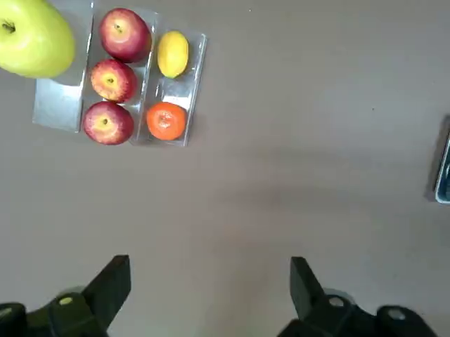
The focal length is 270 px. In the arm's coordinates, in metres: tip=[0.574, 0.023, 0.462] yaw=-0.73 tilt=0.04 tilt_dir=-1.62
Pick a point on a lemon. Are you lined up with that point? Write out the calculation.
Lemon: pixel (174, 45)
Going straight down, the gripper lands at: (220, 162)
Error right in the picture ~ -0.080 m
Error up in the picture ~ 0.225 m
Picture right, in the arm's axes = (cos(yaw), sin(yaw)) = (cos(-0.73), sin(-0.73)) = (0.745, -0.667)
Picture up, in the arm's axes = (-sin(yaw), cos(yaw)) = (0.667, 0.745)
Move = error right * picture right + error up * picture up = -0.080 * (0.745, -0.667) + 0.225 * (0.667, 0.745) = (0.090, 0.221) m
Target = tip + move = (0.574, 0.023) + (0.090, 0.221) = (0.664, 0.244) m
Length of the move = sqrt(0.090**2 + 0.221**2) = 0.239 m
Lined up (within 0.02 m)? 0.239 >= 0.02, so no
